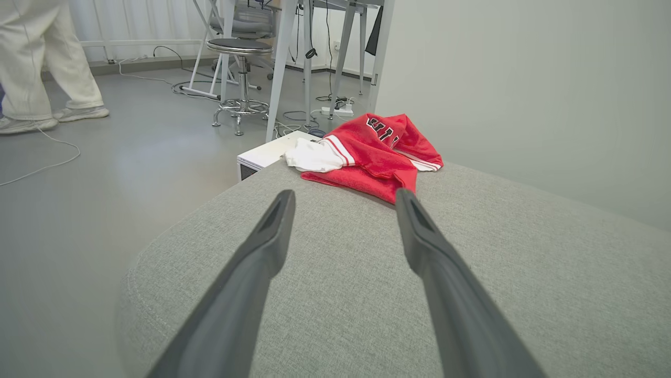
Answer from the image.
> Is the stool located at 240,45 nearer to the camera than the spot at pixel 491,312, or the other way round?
spot at pixel 491,312
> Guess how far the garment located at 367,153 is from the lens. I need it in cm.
40.0
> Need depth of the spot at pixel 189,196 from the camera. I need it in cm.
95.4
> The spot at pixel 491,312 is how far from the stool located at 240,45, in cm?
142.0
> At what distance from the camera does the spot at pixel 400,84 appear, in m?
0.762
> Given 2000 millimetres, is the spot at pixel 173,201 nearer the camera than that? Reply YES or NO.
YES
